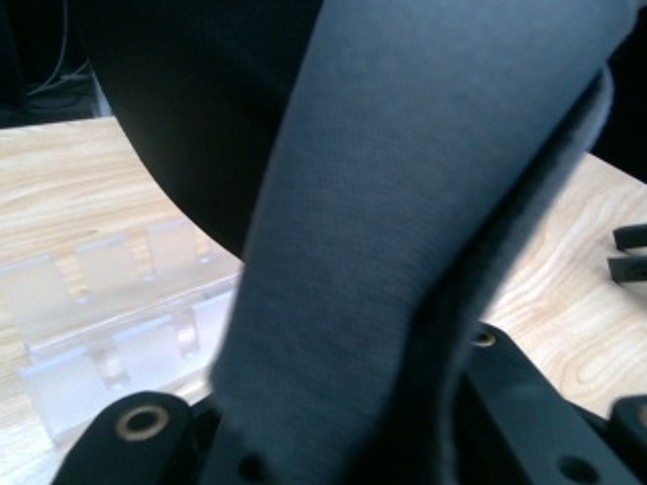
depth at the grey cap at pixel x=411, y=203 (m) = 0.060
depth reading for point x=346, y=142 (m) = 0.059
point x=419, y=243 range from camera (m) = 0.061
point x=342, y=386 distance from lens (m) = 0.063
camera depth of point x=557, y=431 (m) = 0.057
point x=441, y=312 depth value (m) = 0.065
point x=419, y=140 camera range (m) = 0.059
